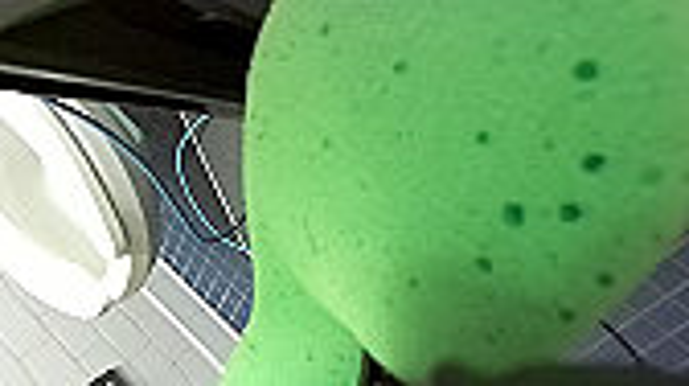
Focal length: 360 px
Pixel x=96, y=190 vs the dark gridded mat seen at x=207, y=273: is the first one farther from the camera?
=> No
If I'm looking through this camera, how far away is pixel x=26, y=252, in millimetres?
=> About 620mm
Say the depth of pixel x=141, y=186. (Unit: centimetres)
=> About 52cm
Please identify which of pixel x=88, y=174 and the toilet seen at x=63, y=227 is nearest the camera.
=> Pixel x=88, y=174
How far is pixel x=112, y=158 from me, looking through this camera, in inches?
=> About 19in
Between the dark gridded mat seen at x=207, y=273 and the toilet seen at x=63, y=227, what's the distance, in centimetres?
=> About 43cm
